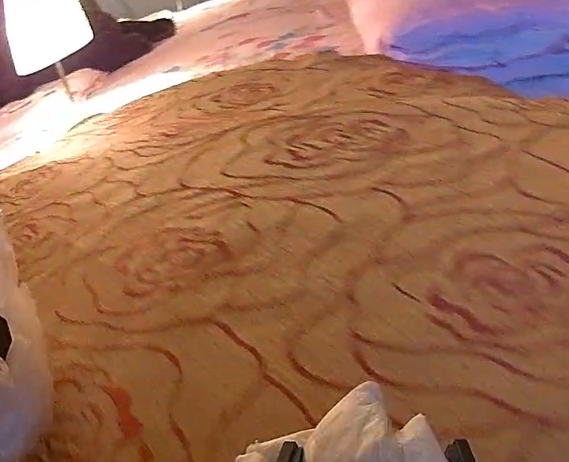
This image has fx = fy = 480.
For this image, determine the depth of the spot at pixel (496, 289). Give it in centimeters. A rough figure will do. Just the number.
17
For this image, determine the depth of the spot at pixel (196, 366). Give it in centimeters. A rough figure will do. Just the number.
17
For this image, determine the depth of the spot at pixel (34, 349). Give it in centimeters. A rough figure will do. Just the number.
16
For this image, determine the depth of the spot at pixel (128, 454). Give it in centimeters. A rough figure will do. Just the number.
15
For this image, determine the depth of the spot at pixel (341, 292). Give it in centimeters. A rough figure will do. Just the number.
18
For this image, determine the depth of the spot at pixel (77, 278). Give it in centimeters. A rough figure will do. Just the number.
24
